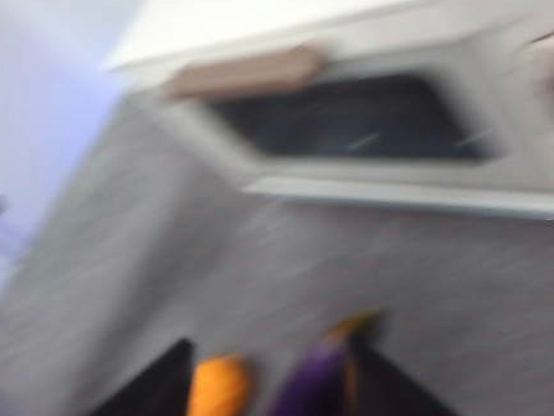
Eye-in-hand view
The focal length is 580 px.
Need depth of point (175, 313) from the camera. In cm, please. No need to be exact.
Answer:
Looks like 57cm.
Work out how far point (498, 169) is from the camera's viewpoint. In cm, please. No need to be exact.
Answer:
Point (498, 169) sits about 35cm away.
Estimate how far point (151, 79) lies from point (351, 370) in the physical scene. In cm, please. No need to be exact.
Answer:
Approximately 36cm.
